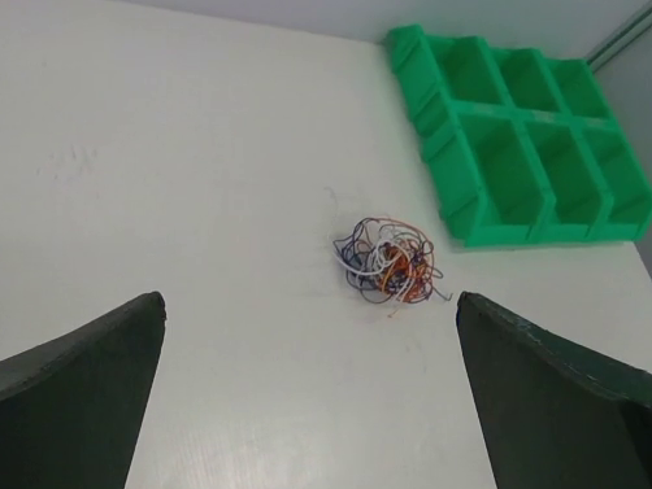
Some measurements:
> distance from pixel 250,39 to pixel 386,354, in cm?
~43.8 cm.
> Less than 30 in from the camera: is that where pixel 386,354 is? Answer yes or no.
Yes.
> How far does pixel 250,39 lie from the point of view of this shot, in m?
~0.666 m.
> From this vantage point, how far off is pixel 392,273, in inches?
~22.5 in.
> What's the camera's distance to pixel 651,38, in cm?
~87.1 cm.
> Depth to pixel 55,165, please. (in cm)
~48.6 cm.
